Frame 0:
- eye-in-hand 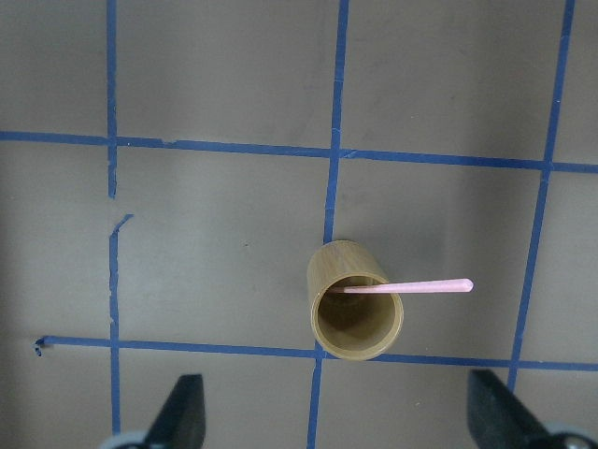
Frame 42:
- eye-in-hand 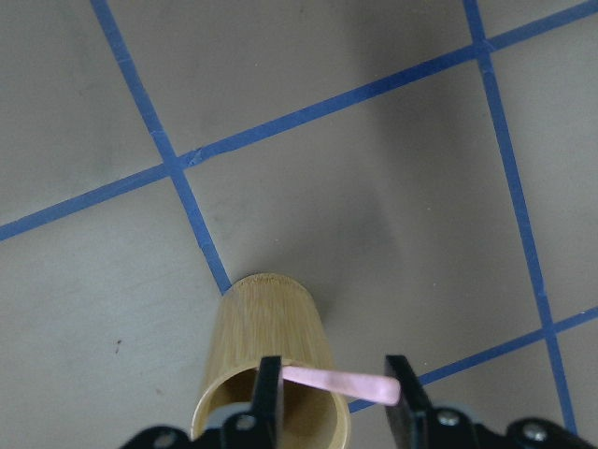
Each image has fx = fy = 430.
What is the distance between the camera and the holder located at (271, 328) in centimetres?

24.5 cm.

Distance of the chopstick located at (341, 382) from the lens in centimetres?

14.9 cm.

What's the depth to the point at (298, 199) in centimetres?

32.4 cm.

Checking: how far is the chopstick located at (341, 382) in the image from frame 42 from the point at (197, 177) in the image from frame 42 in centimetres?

20.7 cm.

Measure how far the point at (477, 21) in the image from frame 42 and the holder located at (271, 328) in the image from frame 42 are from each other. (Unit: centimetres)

25.4 cm.

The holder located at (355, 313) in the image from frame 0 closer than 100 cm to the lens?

Yes.

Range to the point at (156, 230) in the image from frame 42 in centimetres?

32.0 cm.

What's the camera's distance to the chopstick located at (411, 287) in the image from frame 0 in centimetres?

33.8 cm.

